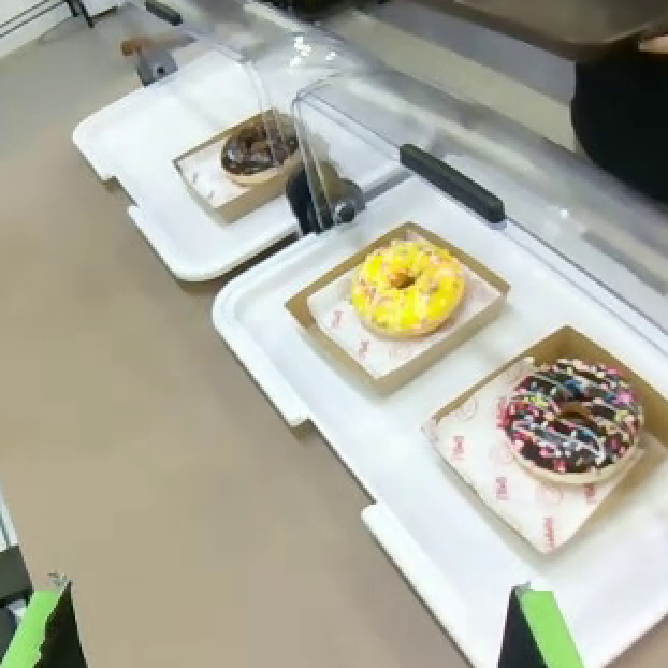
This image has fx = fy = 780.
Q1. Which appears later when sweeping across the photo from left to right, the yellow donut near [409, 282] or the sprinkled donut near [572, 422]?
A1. the sprinkled donut

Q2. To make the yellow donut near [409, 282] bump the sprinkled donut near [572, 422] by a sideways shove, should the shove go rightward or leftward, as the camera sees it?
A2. rightward

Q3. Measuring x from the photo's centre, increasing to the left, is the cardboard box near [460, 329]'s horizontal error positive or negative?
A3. negative

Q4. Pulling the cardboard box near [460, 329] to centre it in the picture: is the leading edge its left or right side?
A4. left

